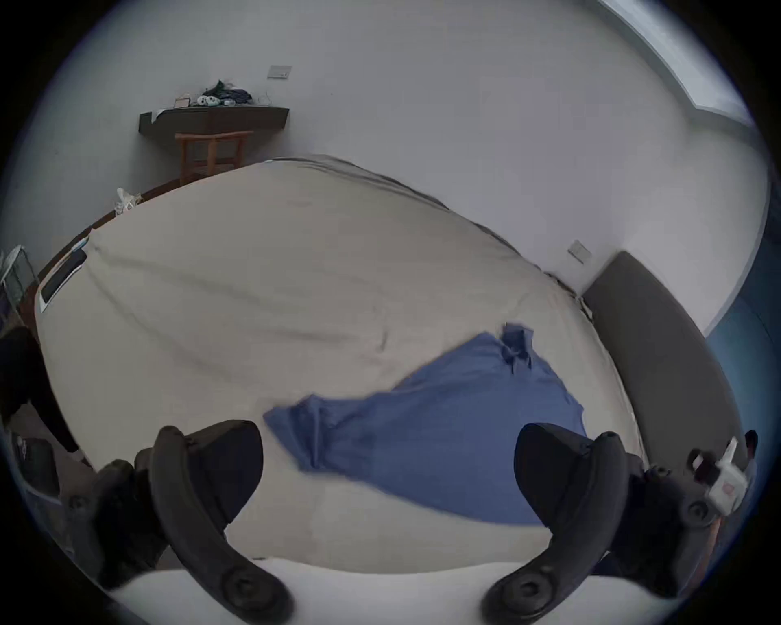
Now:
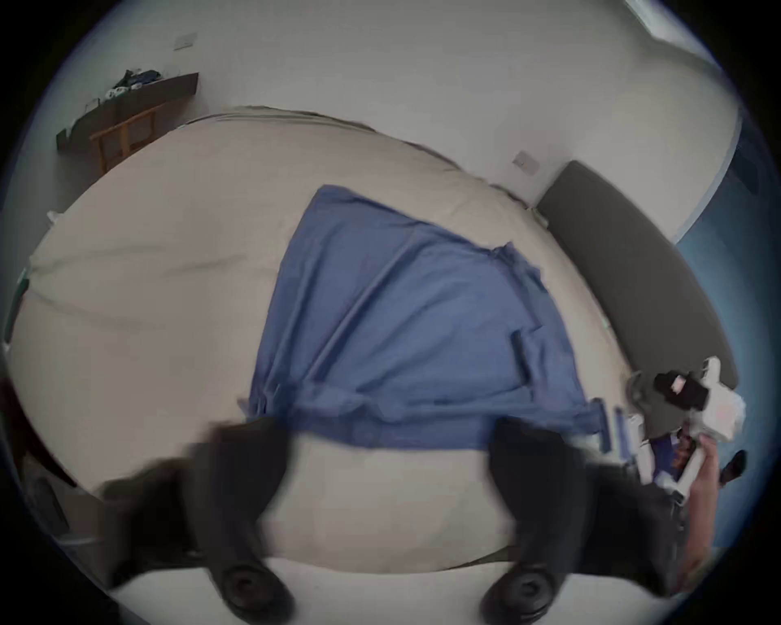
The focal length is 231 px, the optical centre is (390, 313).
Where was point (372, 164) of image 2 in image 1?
[447, 250]
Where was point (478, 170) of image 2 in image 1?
[534, 256]
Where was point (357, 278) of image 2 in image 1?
[440, 375]
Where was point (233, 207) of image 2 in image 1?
[332, 278]
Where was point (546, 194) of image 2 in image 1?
[594, 283]
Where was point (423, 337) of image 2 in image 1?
[485, 433]
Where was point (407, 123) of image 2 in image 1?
[476, 203]
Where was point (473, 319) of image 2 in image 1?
[523, 418]
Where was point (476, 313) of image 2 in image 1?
[525, 413]
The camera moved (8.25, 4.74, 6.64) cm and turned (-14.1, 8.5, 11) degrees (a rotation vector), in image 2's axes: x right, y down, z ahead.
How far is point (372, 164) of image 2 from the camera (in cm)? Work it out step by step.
Match in image 1: (447, 250)
Lens distortion: too large to triangulate
Depth ≈ 62.6 cm
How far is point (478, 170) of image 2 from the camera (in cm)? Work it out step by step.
Match in image 1: (534, 256)
Lens distortion: too large to triangulate
Depth ≈ 115.8 cm
